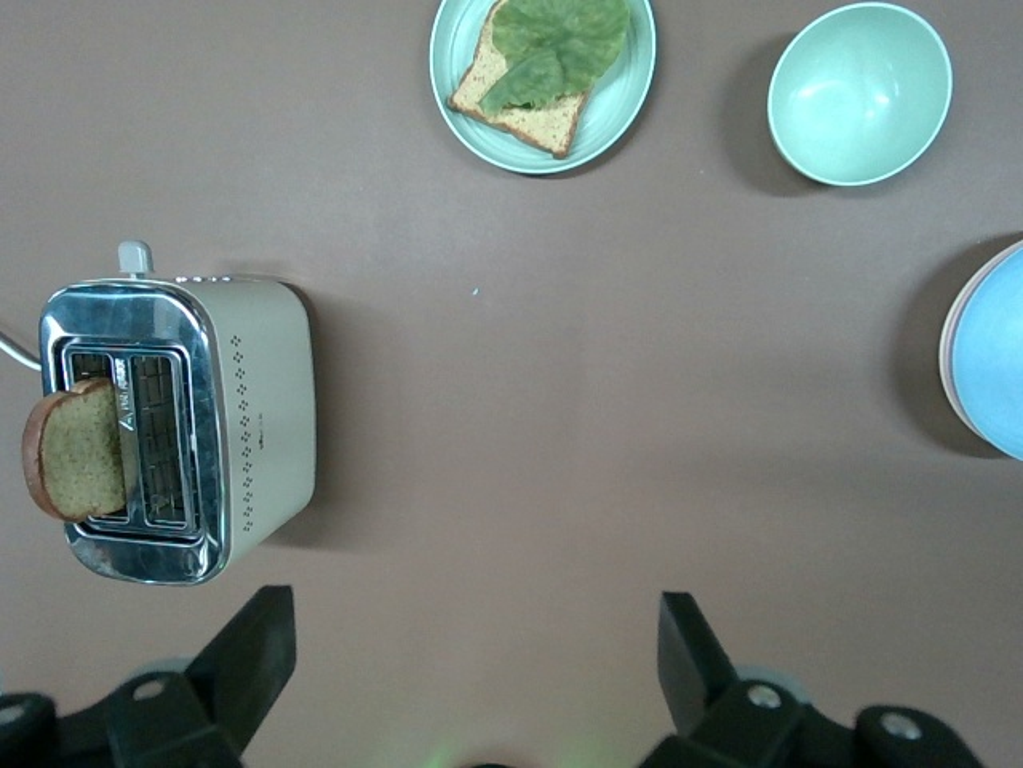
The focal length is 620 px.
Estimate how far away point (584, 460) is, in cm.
61.9
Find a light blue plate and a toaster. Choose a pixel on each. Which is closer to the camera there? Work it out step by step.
Light blue plate: pixel (616, 100), depth: about 54.4 cm
Toaster: pixel (203, 356), depth: about 46.3 cm
Comparison: 46.3 < 54.4
Answer: toaster
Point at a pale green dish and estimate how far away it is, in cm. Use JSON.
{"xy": [860, 84], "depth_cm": 51.2}
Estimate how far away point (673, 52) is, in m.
0.540
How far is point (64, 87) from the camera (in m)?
0.624
